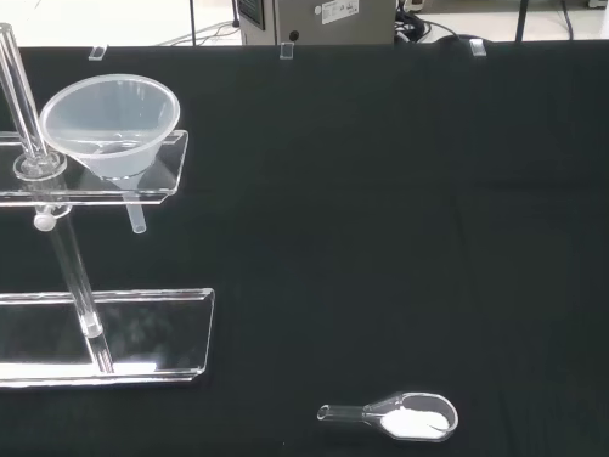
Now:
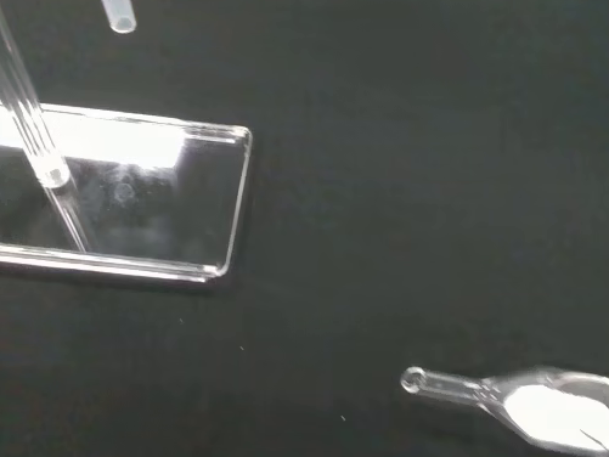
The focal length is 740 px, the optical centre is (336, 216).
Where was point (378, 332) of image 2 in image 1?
[301, 392]
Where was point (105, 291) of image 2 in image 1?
[130, 392]
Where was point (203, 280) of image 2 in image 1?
[191, 378]
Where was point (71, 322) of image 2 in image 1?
[111, 412]
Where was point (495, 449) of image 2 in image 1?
[376, 446]
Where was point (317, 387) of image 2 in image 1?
[266, 427]
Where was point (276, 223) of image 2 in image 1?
[233, 340]
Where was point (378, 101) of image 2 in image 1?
[292, 263]
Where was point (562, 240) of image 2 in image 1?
[411, 327]
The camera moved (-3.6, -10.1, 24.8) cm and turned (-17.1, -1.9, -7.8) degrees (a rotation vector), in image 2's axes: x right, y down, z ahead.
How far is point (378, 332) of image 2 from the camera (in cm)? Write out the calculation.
Match in image 1: (301, 392)
Lens distortion: small
With the camera's turn undone = (301, 392) rotated by (17.1, 1.9, 7.8) degrees = (318, 164)
Parallax in y = 164 - 332 = -168 px
Pixels from centre = 164 - 216 = -52 px
Depth = (focal length × move down - pixels from centre × move ahead) / parallax = (740 × (-10.1) - (-52) × 24.8) / (-168) = (-7474 - (-1289.6)) / (-168) = -6184.4 / (-168) = 36.8 cm
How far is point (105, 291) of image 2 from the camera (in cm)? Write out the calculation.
Match in image 1: (130, 392)
Lens distortion: small
With the camera's turn undone = (130, 392) rotated by (17.1, 1.9, 7.8) degrees = (154, 141)
Parallax in y = 141 - 291 = -150 px
Pixels from centre = 141 - 216 = -75 px
Depth = (focal length × move down - pixels from centre × move ahead) / parallax = (740 × (-10.1) - (-75) × 24.8) / (-150) = (-7474 - (-1860)) / (-150) = -5614 / (-150) = 37.4 cm
